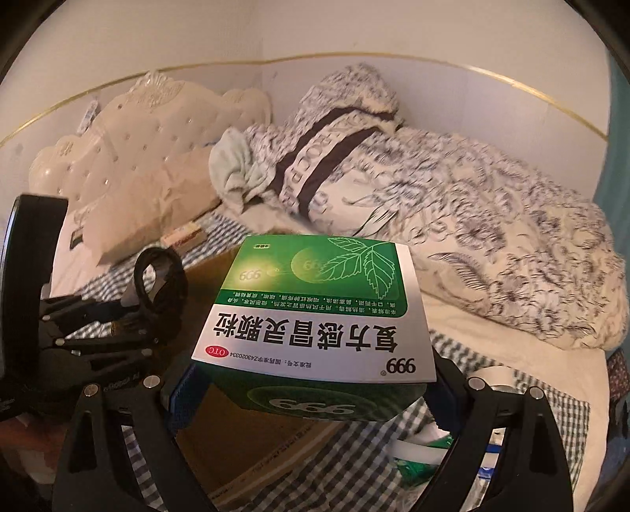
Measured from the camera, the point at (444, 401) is 0.07 m away.
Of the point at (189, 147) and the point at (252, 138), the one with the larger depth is the point at (189, 147).
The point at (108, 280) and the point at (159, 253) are 0.42 m apart.
